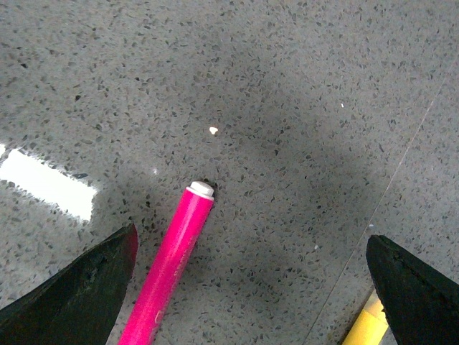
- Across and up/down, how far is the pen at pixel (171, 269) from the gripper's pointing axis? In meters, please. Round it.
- Left 0.03 meters, down 0.03 meters.
